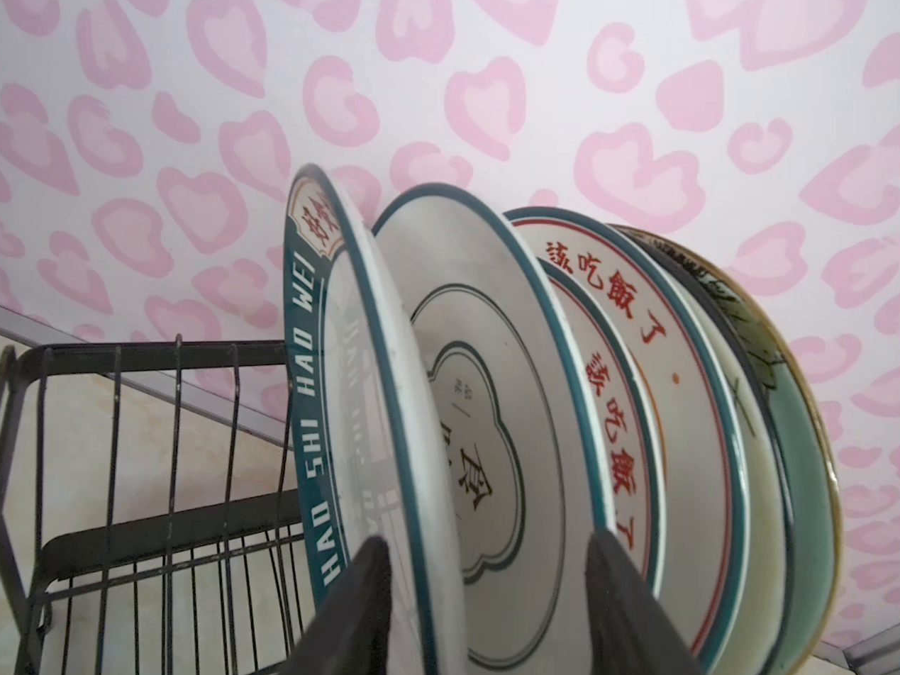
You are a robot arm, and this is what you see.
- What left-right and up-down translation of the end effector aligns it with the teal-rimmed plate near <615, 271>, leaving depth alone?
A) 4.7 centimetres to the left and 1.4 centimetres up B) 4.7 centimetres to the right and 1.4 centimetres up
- B)
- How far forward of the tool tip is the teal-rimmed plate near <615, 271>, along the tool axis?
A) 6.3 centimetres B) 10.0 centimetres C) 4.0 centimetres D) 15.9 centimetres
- B)
